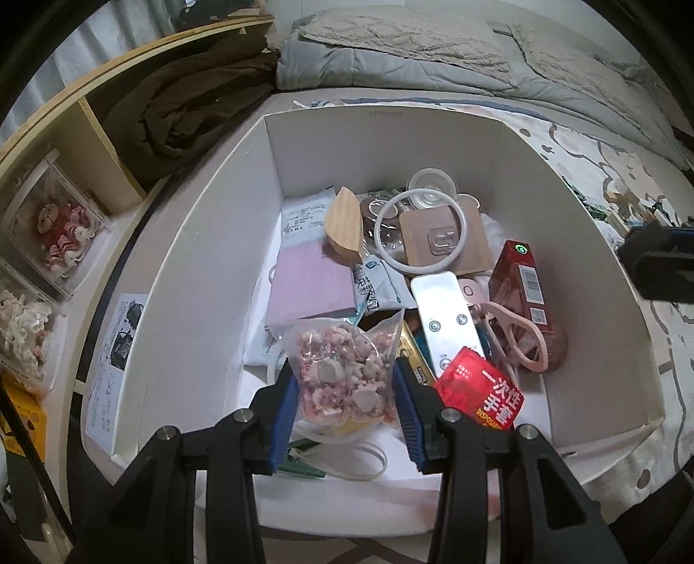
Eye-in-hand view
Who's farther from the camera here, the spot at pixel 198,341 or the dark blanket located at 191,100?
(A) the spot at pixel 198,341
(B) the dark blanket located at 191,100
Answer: B
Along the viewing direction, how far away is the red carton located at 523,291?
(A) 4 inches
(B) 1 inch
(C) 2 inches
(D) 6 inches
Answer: D
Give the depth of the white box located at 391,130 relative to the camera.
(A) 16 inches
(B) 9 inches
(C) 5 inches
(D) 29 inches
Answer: B
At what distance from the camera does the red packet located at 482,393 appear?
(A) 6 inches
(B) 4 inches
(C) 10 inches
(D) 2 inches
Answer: A
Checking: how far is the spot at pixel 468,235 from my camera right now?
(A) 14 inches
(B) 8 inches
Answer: B
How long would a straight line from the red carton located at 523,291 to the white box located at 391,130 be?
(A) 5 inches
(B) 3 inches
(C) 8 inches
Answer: C
